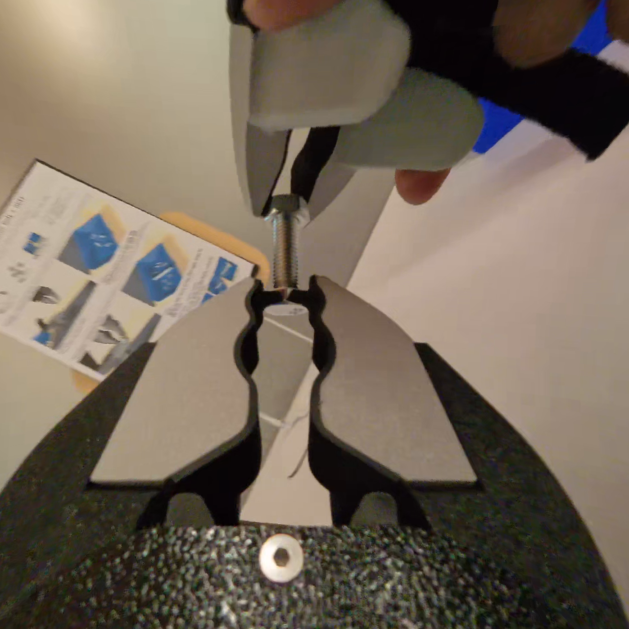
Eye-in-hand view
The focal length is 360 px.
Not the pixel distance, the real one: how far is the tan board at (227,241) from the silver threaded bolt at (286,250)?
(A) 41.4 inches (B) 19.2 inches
B

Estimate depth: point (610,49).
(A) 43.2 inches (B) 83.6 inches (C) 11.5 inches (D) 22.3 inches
C

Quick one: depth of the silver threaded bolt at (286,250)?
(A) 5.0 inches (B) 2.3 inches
A

